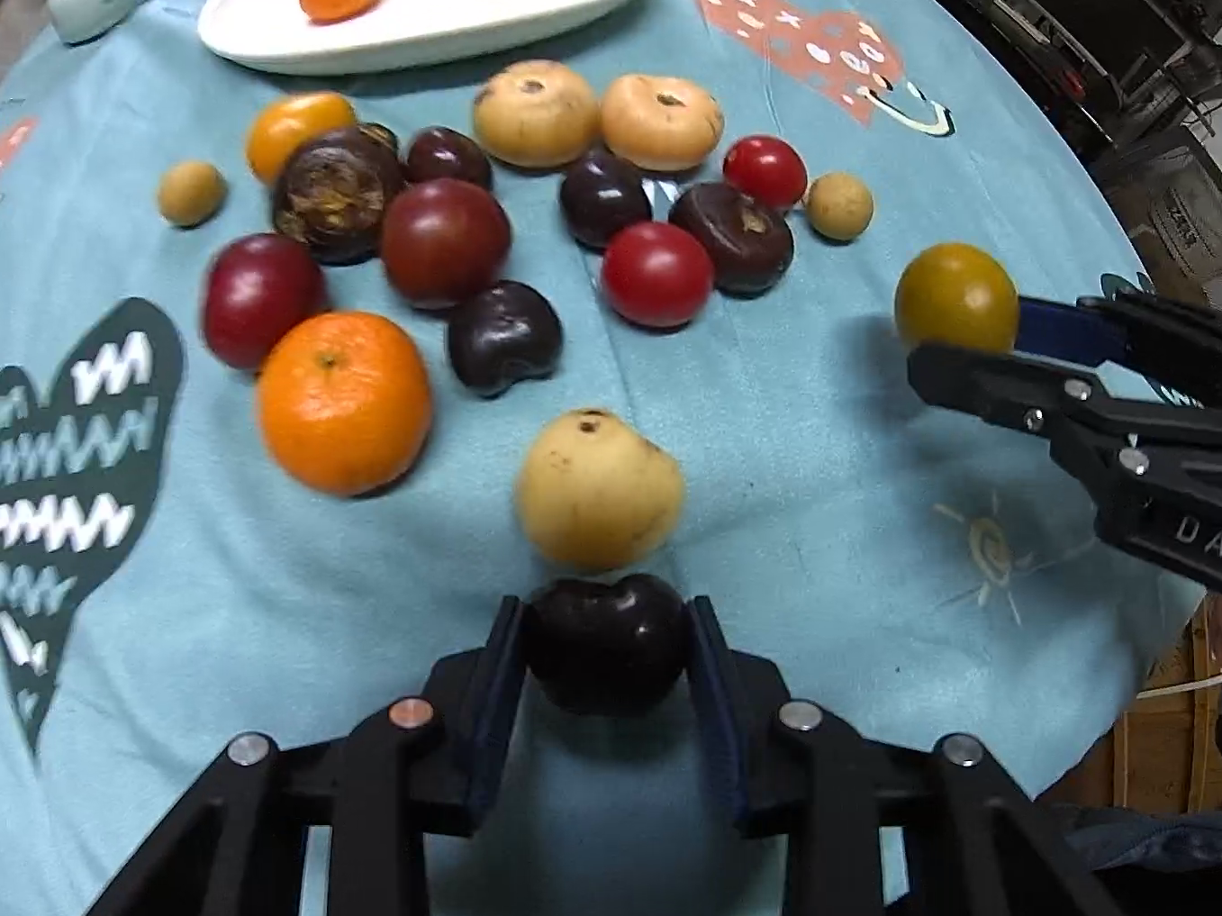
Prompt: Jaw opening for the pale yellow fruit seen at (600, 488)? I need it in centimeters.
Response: Approximately 4 cm

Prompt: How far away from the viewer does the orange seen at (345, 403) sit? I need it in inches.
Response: Approximately 4 in

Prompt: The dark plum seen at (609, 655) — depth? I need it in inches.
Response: Approximately 4 in

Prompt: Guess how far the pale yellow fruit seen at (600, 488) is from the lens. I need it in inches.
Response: Approximately 5 in

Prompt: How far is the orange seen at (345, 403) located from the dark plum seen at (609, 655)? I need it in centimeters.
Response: Approximately 8 cm

